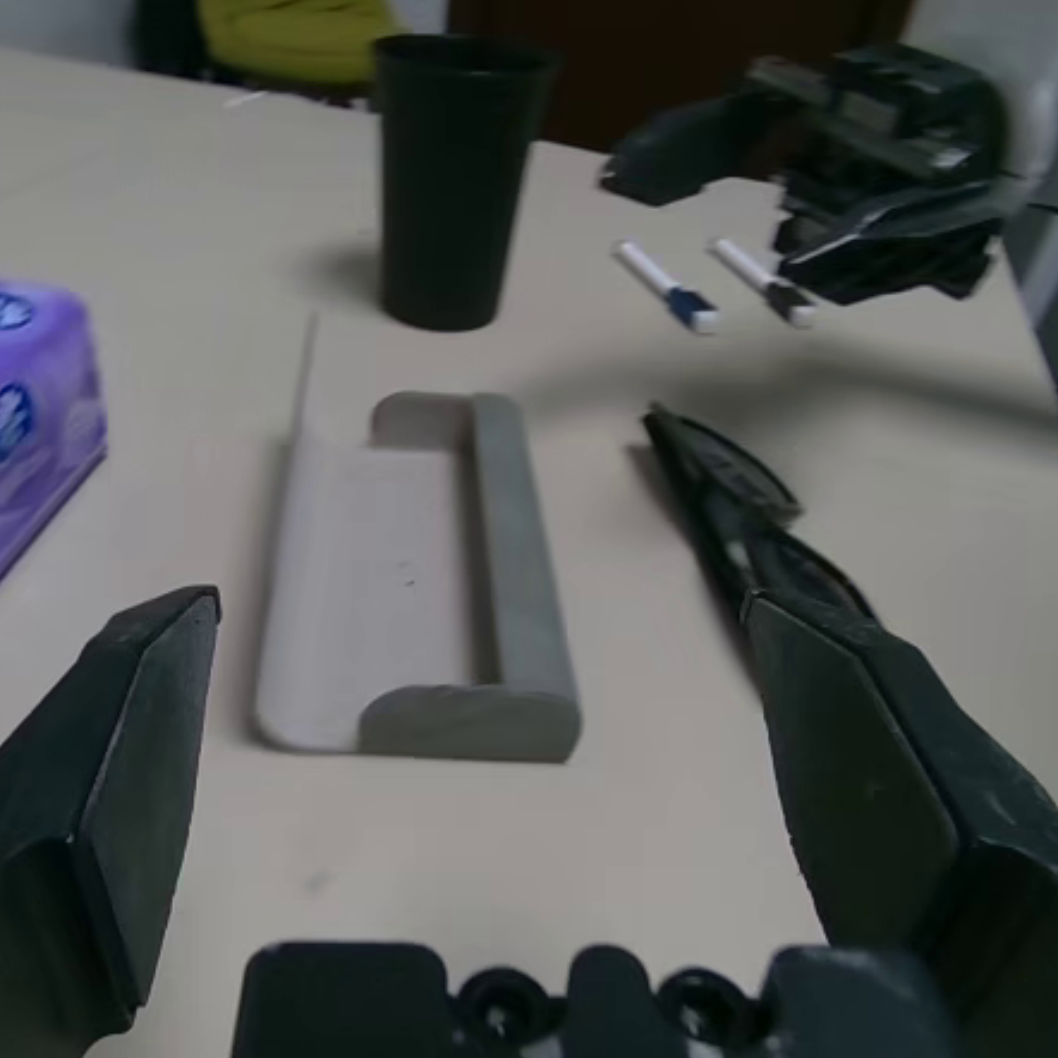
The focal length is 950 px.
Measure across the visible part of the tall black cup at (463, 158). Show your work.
Physical size: about 13.3 cm
Edges: (463, 39), (463, 329)
Size in the image = 329 - 39 = 290 px
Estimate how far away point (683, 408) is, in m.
0.408
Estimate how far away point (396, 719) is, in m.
0.237
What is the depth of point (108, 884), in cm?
8.3
